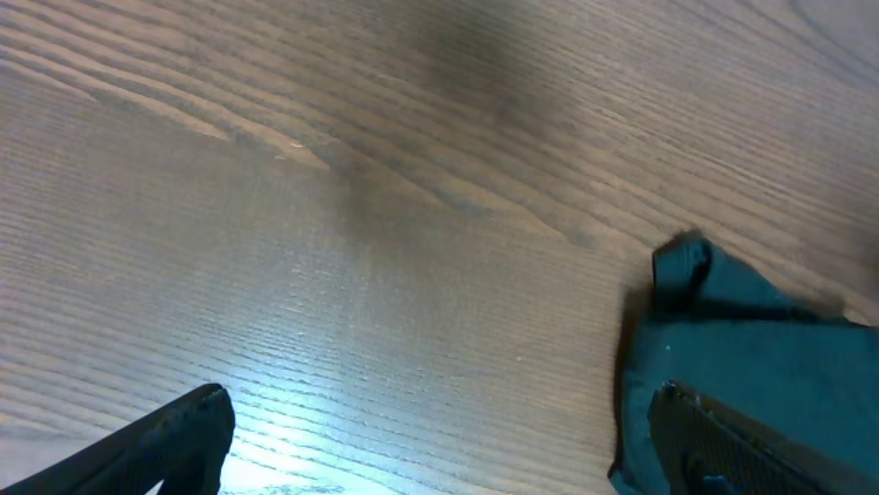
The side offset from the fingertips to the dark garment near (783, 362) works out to 25.1 cm to the right.
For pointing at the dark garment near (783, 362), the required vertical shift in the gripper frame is down.
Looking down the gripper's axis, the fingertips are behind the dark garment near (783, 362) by 18.5 cm.
